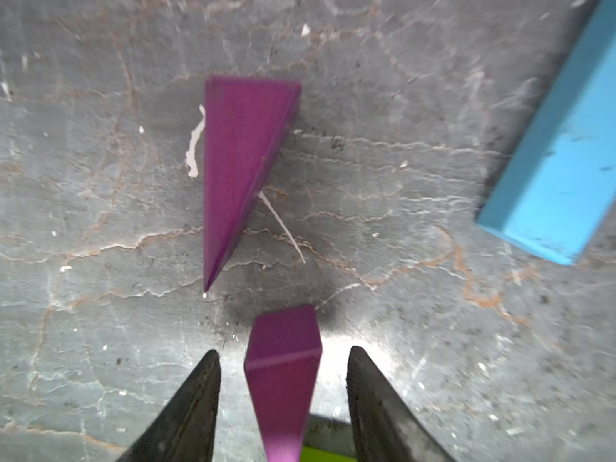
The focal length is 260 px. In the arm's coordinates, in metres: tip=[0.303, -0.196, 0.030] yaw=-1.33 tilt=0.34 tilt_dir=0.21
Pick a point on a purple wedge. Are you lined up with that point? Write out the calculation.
Purple wedge: pixel (283, 380)
Spot straight below the gripper: (283, 366)
Error right in the image ~ 0.000 m
Error up in the image ~ 0.007 m, ignoring height (the point only appears below the landing spot because of the viewpoint)
Image right, in the arm's axes = (cos(yaw), sin(yaw)) = (cos(-1.33), sin(-1.33)) = (0.238, -0.971)
Image up, in the arm's axes = (-sin(yaw), cos(yaw)) = (0.971, 0.238)
Move = error right * image right + error up * image up = 0.000 * (0.238, -0.971) + 0.007 * (0.971, 0.238) = (0.007, 0.002) m
New position = tip + move = (0.303, -0.196) + (0.007, 0.002) = (0.310, -0.194) m
Length of the move = sqrt(0.007**2 + 0.002**2) = 0.007 m
Lined up (within 0.02 m)? 0.007 < 0.02, so yes
